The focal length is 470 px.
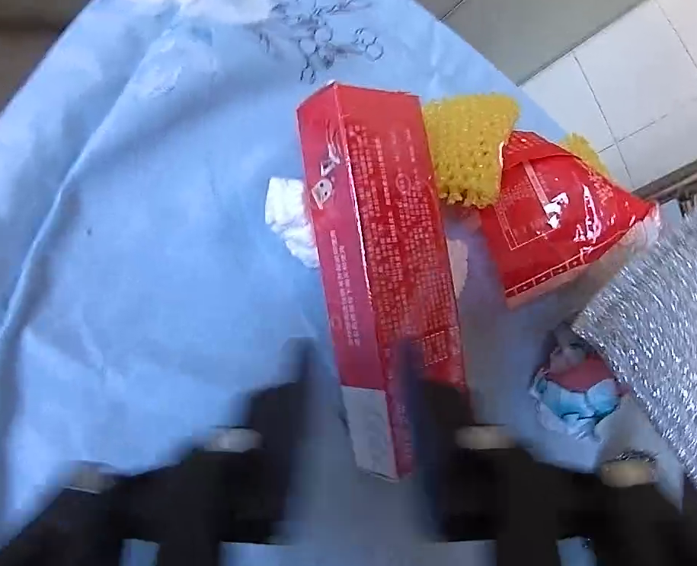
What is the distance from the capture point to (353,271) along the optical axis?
0.475 ft

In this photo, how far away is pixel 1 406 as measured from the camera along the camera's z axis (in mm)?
102

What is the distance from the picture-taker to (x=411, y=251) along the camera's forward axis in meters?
0.151

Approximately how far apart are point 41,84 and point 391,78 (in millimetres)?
173

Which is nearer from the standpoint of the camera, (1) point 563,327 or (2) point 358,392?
(2) point 358,392

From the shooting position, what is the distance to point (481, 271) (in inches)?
9.20

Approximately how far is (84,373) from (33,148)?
0.072 meters

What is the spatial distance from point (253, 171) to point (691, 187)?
512 millimetres

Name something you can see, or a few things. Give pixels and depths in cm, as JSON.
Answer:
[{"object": "blue floral cloth", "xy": [74, 250], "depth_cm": 12.7}, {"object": "long red carton", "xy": [386, 250], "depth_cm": 14.6}]

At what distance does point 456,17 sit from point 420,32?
2.015 feet

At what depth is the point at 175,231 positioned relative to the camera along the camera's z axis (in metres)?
0.150

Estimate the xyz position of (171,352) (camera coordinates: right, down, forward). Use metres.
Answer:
(-0.055, 0.023, 0.140)

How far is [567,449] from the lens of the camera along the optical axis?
0.795 feet

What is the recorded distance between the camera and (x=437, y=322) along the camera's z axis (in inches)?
6.11

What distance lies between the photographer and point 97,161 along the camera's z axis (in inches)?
5.37

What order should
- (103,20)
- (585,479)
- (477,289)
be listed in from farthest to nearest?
(477,289), (103,20), (585,479)

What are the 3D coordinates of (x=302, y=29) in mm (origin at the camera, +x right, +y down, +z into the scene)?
(-23, -121, 202)
